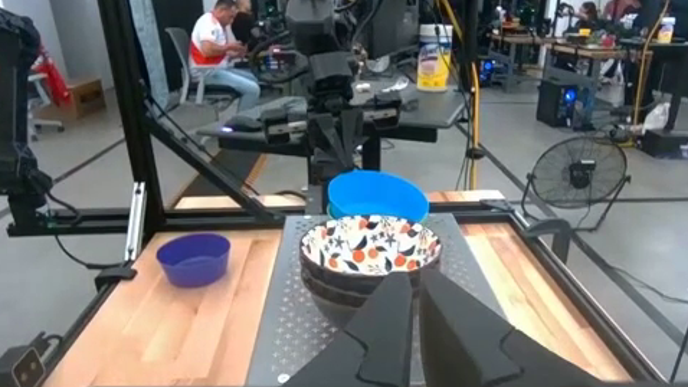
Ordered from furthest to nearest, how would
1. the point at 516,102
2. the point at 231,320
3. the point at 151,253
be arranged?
the point at 516,102, the point at 151,253, the point at 231,320

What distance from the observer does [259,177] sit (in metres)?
3.489

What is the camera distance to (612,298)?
6.967ft

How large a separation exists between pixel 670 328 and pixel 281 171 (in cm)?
265.3

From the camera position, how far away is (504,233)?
0.918m

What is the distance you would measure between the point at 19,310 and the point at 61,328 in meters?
1.813

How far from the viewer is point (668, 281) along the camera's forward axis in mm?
2248

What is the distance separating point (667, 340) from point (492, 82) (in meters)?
4.897

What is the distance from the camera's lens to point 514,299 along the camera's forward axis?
71.2cm

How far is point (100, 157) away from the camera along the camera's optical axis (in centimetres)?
405.7

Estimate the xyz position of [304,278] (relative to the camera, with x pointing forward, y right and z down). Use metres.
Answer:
(0.388, -0.032, 0.071)

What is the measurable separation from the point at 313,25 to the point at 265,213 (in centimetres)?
46.0

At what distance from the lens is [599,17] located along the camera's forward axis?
16.817 feet

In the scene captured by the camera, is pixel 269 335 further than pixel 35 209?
No

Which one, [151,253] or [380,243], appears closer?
[380,243]

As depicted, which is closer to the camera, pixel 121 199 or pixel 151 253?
pixel 151 253

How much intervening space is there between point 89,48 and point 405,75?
501.2 centimetres

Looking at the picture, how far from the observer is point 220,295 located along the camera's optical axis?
74.0cm

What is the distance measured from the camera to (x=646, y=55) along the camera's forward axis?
4.189 meters

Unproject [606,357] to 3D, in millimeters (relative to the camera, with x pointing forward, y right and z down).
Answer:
(582, 346, 216)

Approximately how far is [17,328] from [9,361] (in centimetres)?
182.5

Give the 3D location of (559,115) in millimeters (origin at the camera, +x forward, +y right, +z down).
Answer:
(4849, 2293, -826)

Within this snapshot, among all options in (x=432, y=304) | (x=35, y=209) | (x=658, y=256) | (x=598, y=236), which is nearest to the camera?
(x=432, y=304)
